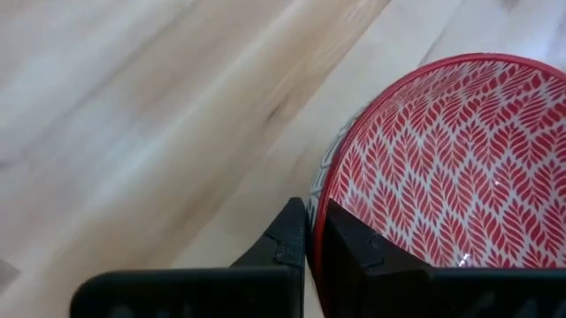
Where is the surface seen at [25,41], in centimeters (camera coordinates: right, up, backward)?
(-10.5, 4.8, -11.4)

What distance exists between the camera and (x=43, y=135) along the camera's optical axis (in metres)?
0.114

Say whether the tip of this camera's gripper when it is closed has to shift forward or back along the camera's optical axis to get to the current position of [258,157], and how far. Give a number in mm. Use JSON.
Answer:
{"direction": "forward", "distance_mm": 39}

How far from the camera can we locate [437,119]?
12.8 cm

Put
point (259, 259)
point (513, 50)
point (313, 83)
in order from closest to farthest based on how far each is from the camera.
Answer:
point (259, 259), point (313, 83), point (513, 50)

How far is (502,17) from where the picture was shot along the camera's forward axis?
0.242m

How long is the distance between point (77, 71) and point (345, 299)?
136 millimetres

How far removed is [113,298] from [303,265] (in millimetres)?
36

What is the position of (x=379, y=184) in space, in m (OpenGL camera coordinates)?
(0.041, -0.010, -0.123)

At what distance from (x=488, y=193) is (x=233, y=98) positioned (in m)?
0.132

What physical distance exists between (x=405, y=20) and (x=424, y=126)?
110 millimetres

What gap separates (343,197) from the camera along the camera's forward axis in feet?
0.379

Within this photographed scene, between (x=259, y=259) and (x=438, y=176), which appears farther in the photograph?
(x=438, y=176)

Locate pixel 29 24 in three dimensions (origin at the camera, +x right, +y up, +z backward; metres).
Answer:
(-0.104, 0.056, -0.116)

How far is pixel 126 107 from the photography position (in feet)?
0.415

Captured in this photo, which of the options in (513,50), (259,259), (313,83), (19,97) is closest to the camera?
(259,259)

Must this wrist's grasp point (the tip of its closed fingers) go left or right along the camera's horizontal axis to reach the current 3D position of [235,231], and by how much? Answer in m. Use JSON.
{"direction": "left", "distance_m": 0.034}

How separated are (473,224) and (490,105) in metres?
0.055

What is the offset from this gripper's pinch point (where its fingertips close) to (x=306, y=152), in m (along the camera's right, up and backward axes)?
(0.002, 0.024, -0.049)

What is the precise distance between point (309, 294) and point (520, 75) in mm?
140

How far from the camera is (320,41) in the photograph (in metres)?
0.169

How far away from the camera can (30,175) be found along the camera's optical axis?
11.1cm

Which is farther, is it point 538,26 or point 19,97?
point 538,26

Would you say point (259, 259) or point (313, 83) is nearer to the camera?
point (259, 259)

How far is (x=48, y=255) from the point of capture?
111 millimetres

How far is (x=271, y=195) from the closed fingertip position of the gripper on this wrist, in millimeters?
43

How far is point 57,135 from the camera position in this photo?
0.116 m
